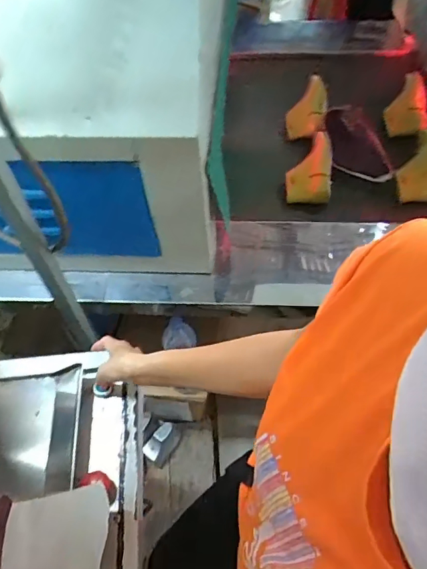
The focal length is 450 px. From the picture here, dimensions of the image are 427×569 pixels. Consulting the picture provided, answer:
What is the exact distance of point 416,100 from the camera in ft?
3.701

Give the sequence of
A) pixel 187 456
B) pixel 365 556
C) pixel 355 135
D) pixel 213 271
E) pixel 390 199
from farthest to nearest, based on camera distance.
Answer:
pixel 187 456 > pixel 355 135 > pixel 390 199 > pixel 213 271 > pixel 365 556

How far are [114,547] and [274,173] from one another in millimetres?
958

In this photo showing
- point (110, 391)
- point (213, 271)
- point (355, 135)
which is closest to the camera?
point (110, 391)

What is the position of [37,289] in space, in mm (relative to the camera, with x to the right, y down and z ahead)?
(-394, 11, 1013)

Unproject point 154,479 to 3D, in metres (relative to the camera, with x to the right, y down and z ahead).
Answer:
(-0.170, 0.568, 1.319)

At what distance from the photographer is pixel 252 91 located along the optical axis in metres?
1.342

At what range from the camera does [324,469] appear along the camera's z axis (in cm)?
31.8

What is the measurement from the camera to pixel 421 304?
27.4 cm

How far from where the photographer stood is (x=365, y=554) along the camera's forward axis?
0.899 ft

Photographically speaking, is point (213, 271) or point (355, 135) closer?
point (213, 271)

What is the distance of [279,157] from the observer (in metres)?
1.198

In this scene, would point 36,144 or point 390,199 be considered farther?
point 390,199

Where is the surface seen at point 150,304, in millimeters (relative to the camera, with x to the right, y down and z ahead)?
(-130, 42, 943)

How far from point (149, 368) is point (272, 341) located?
173 mm

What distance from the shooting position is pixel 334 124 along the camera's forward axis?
115.3 cm

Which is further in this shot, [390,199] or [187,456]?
[187,456]

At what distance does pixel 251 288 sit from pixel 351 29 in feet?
3.565

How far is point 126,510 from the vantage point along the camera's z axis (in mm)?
594

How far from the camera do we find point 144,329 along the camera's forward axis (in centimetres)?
117.5

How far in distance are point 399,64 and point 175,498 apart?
1.394 metres

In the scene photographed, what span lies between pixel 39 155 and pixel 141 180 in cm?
16.4

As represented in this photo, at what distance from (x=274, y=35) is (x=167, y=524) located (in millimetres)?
1508
